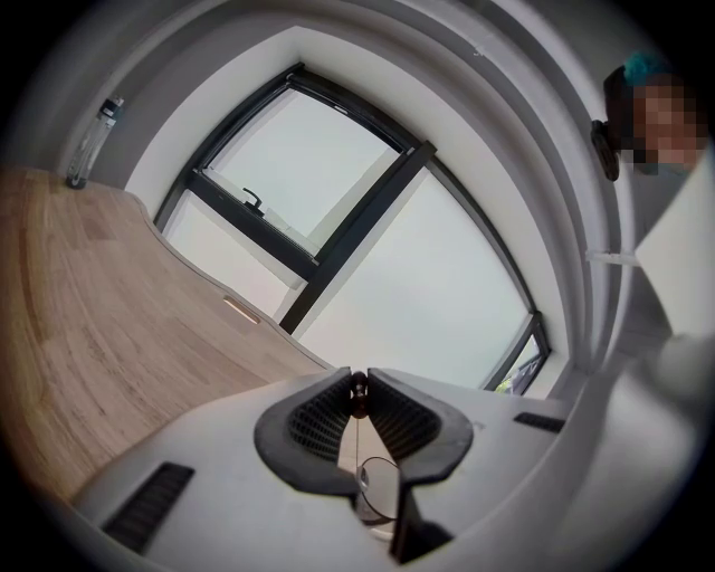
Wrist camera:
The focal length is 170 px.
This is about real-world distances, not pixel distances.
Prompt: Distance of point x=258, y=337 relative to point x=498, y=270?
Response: 1428 mm

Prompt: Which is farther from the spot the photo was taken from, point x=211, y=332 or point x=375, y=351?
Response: point x=375, y=351

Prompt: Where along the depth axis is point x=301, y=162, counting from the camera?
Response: 711 mm

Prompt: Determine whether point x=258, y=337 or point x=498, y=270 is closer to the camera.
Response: point x=258, y=337

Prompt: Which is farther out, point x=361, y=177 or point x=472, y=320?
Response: point x=472, y=320

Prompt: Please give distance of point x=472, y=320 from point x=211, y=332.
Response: 1319 mm

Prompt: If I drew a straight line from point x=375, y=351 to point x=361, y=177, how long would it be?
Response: 950 mm

